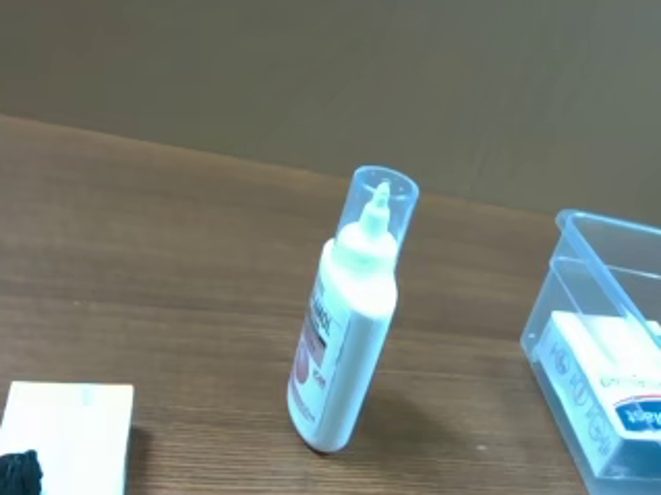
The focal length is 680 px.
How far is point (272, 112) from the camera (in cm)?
58.2
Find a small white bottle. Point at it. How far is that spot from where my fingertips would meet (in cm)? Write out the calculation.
Where the fingertips would meet: at (366, 488), depth ~ 9.5 cm
Small white bottle: at (355, 293), depth ~ 28.8 cm
Ahead = object depth - fingertip depth = 28.8 - 9.5 = 19.3 cm
Right of the fingertips ~ -0.7 cm
Down from the fingertips ~ -1.5 cm
Total distance = sqrt(ahead**2 + right**2 + down**2) = sqrt(19.3**2 + (-0.7)**2 + (-1.5)**2) = 19.4 cm
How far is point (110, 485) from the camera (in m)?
0.248
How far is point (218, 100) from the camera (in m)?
0.569
